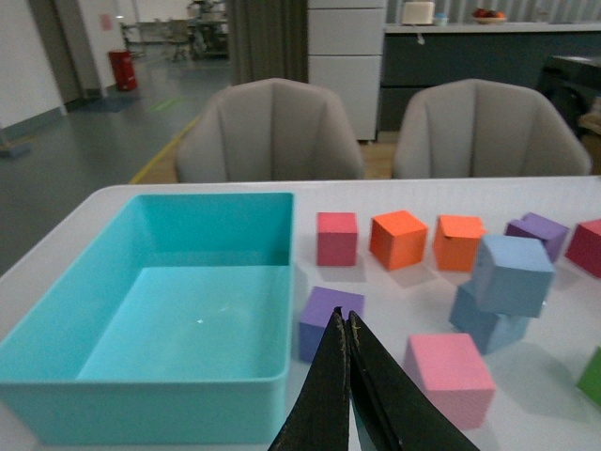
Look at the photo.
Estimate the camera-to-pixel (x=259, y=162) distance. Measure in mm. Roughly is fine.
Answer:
1034
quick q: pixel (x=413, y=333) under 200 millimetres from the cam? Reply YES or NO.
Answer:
NO
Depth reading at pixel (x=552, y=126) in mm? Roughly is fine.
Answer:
959
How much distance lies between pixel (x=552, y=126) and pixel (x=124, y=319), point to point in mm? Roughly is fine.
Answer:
1072
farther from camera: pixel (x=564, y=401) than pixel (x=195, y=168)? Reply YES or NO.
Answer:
NO
